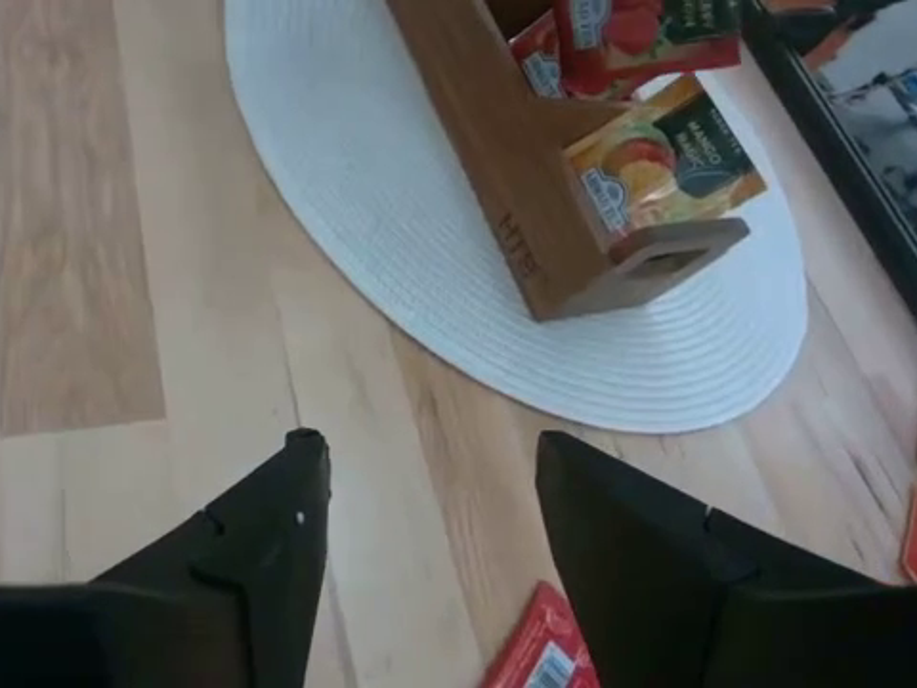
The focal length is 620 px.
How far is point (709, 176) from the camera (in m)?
0.267
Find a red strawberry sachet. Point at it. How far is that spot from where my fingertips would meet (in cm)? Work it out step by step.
Where the fingertips would meet: at (436, 452), depth ~ 10.9 cm
Red strawberry sachet: at (631, 39), depth ~ 26.9 cm
Ahead = object depth - fingertip depth = 26.9 - 10.9 = 16.0 cm
Right of the fingertips ~ 10.1 cm
Down from the fingertips ~ -15.3 cm
Straight-line distance = sqrt(ahead**2 + right**2 + down**2) = sqrt(16.0**2 + 10.1**2 + (-15.3)**2) = 24.3 cm
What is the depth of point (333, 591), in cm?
19.3
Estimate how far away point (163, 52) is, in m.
0.258
